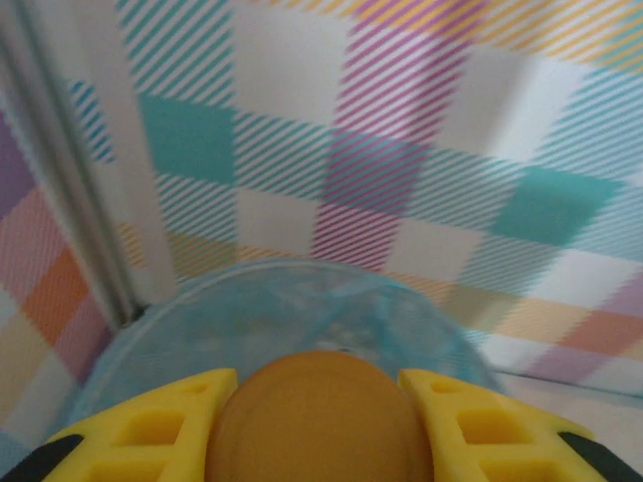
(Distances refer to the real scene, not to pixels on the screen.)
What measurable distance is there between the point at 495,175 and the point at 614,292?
0.23 metres

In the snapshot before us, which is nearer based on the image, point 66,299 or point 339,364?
point 339,364

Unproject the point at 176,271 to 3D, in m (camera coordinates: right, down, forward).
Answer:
(-0.186, 0.039, 0.526)

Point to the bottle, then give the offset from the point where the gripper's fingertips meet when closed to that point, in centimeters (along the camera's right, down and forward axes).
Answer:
(322, 432), offset (0.0, -0.4, -2.9)

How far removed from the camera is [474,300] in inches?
19.26

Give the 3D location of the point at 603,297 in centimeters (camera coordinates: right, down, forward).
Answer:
(33.5, 6.5, 45.5)

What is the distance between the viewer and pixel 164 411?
6.9 cm

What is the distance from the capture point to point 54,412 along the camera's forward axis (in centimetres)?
47.6

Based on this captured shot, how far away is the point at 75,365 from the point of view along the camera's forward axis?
504 mm

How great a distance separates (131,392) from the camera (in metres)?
0.24

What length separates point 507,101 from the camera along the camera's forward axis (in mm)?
305

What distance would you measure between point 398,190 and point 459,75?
11.8 cm

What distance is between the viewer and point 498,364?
0.59 m

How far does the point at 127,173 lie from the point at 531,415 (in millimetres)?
429

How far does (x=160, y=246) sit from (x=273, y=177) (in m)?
0.20

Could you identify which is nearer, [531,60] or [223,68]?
[531,60]

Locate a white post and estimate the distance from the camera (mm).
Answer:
(73,181), 392 mm

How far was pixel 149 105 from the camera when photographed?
0.35 metres
